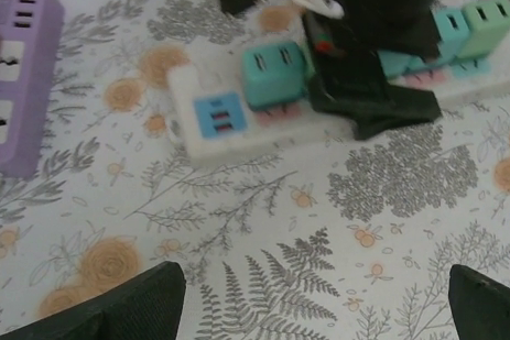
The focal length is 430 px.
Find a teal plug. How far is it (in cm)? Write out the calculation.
Location: (274, 68)
Opposite edges: (268, 45), (280, 104)
Apparent size = sqrt((280 - 268)^2 + (104 - 45)^2) = 60 px
Real size ≈ 4.4 cm
Depth = focal length * real size / apparent size = 430 * 4.4 / 60 = 31.5 cm
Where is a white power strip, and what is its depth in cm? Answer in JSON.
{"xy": [210, 79], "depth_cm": 34.8}
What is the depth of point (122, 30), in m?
0.367
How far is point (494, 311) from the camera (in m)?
0.111
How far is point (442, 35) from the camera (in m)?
0.310
